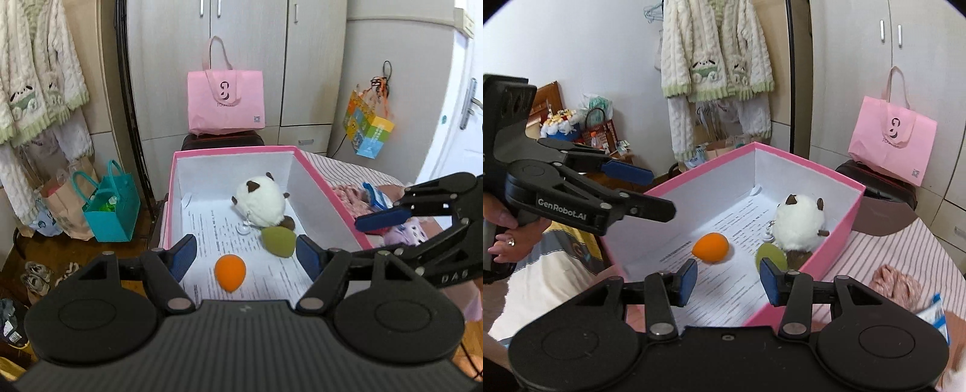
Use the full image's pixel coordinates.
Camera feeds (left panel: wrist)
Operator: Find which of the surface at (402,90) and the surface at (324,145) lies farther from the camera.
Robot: the surface at (324,145)
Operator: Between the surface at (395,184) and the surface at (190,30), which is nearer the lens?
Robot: the surface at (395,184)
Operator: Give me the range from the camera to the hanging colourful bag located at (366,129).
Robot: 78.8 cm
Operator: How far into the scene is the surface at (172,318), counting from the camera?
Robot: 5.4 cm
